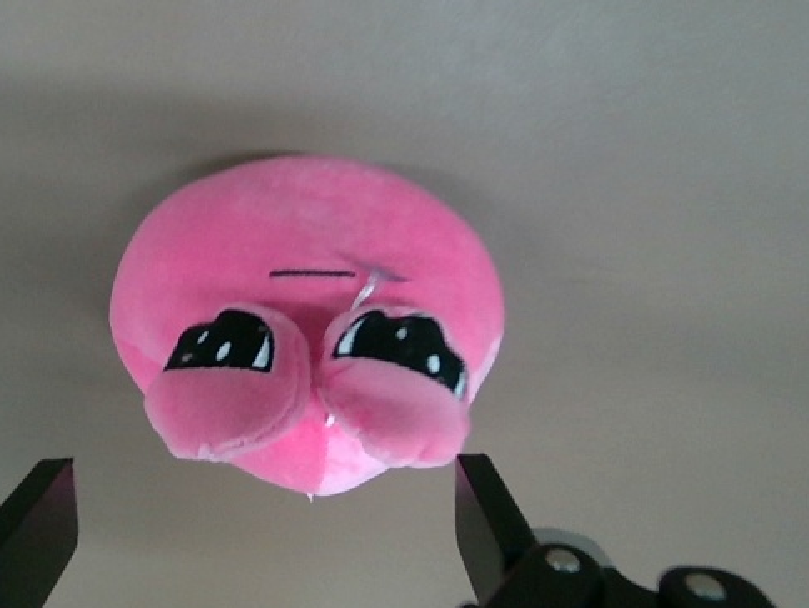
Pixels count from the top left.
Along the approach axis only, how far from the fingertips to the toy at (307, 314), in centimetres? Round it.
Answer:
8 centimetres.
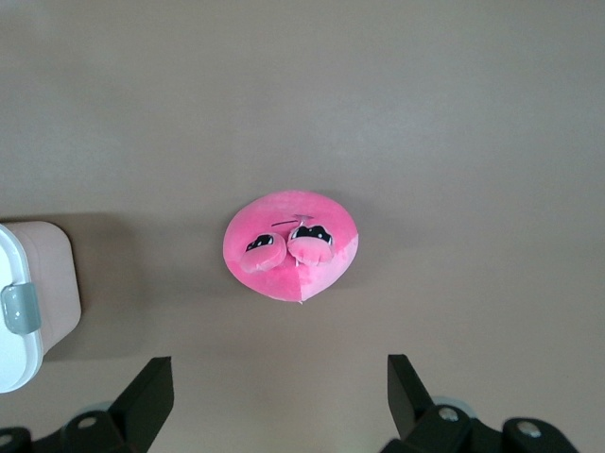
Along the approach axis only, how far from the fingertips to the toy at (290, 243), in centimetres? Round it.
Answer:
26 centimetres.
